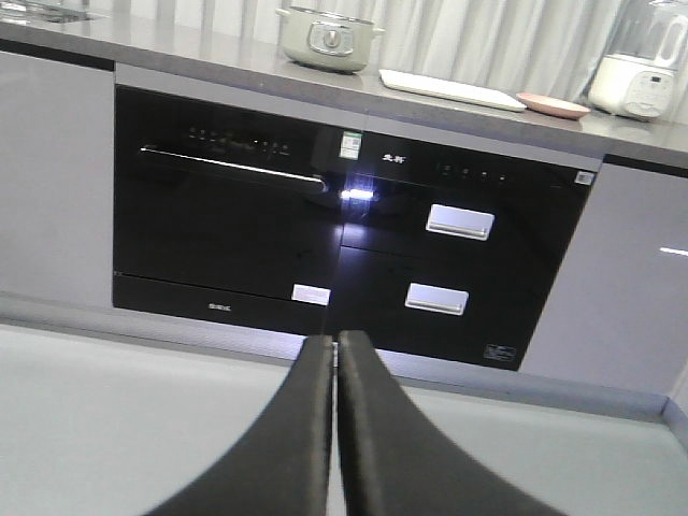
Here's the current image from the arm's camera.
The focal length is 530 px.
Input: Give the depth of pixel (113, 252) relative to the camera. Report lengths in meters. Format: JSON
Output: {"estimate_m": 1.403}
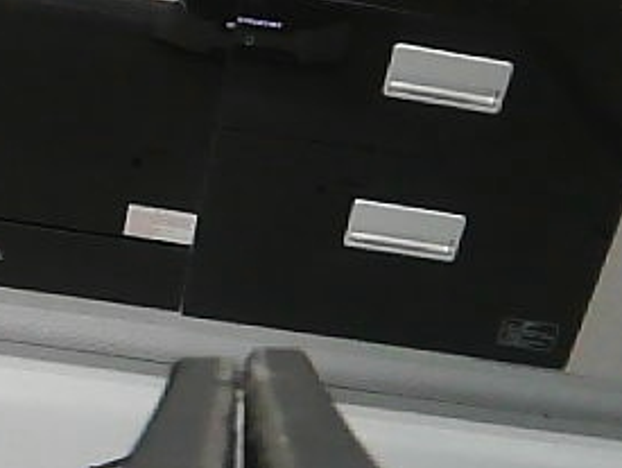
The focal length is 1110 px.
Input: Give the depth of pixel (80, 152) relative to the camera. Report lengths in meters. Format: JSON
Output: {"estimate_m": 1.513}
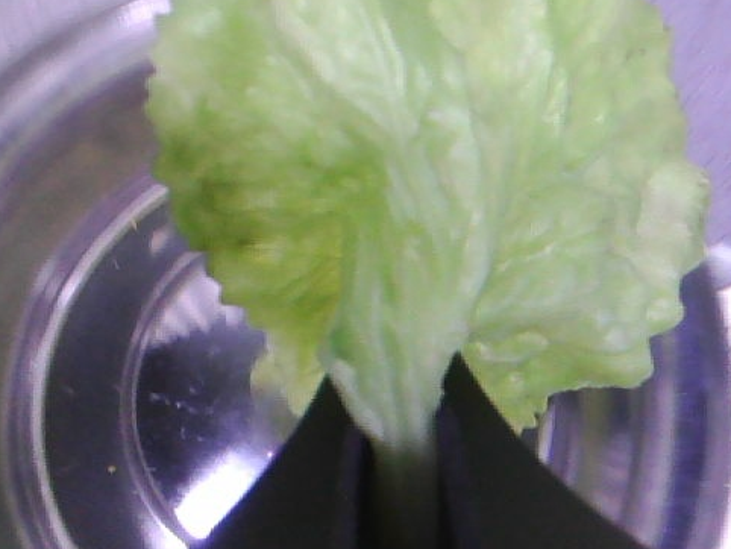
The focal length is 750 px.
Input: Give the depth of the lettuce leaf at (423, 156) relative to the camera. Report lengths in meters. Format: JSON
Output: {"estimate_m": 0.098}
